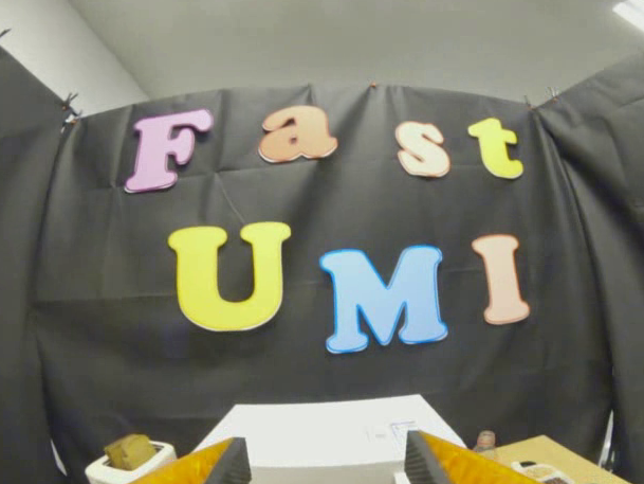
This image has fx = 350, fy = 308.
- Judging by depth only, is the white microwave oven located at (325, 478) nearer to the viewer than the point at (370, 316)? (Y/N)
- Y.
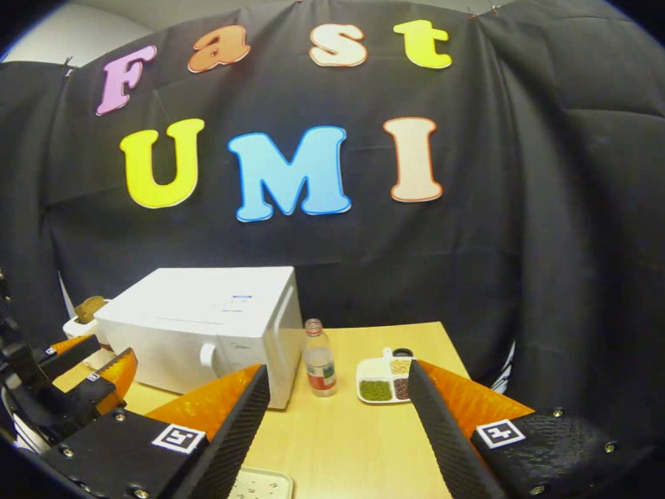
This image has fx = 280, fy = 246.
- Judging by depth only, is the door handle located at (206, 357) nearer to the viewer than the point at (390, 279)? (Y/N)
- Y.
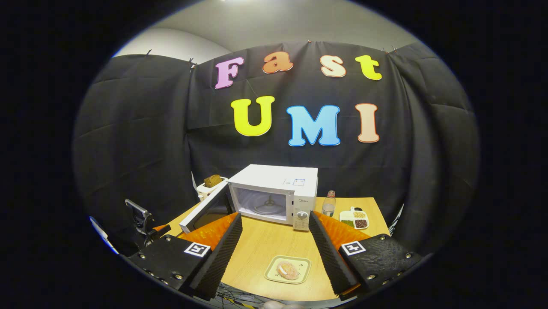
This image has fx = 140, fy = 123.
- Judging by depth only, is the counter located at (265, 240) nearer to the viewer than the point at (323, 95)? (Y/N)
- Y.
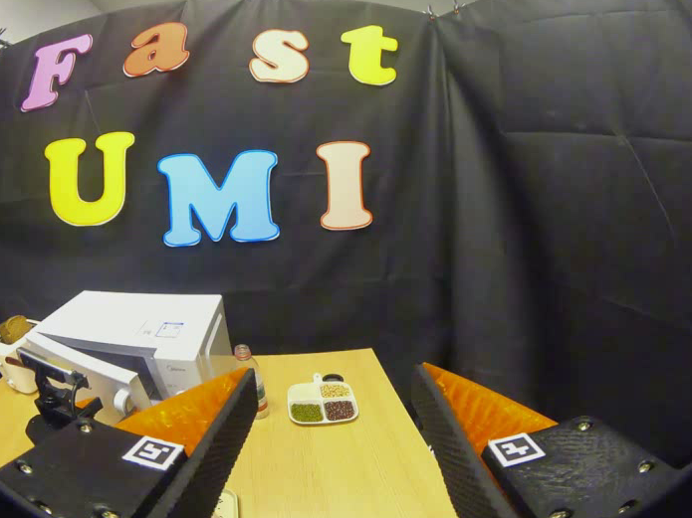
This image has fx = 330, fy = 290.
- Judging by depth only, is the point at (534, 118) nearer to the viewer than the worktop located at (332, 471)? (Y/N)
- N.
